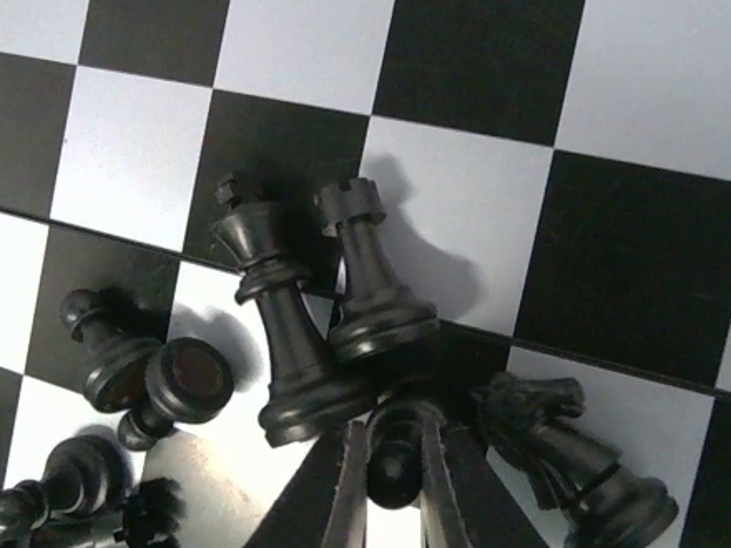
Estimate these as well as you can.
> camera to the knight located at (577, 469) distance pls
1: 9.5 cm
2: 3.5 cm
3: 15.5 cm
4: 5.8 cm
1
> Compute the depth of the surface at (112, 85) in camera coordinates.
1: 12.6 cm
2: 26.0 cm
1
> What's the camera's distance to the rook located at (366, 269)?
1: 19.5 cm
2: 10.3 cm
2
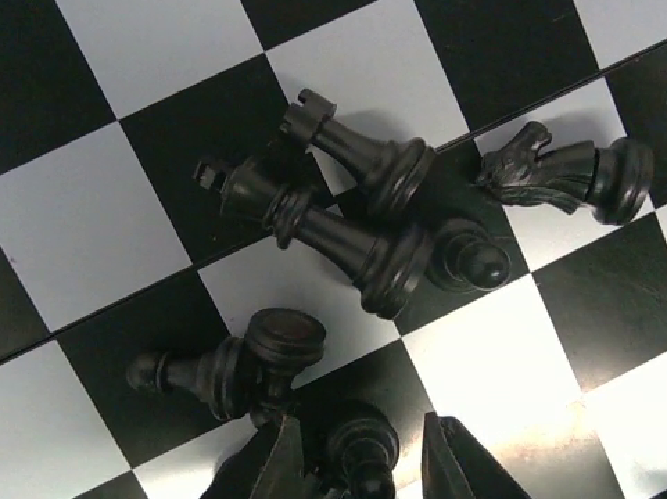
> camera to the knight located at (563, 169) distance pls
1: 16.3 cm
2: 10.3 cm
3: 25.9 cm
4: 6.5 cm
2
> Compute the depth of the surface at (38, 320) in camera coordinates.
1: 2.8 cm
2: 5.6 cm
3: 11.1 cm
3
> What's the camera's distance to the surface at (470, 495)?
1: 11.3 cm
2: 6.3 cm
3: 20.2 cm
2
